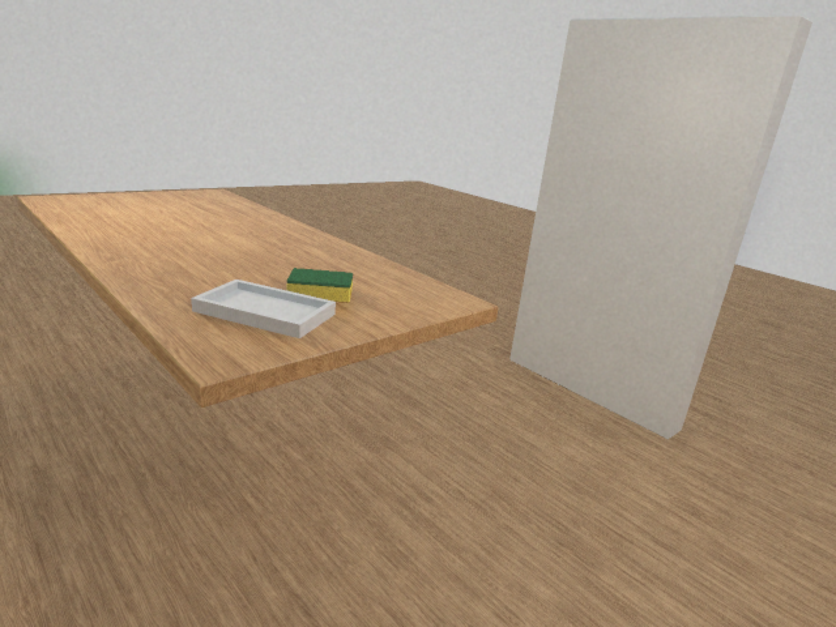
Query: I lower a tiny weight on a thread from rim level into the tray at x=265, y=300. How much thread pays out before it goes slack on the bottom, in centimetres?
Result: 1.3
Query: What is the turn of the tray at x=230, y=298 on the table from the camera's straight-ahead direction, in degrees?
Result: 73
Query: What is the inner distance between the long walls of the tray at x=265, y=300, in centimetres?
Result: 8.8
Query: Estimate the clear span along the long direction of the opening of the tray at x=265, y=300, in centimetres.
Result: 16.4
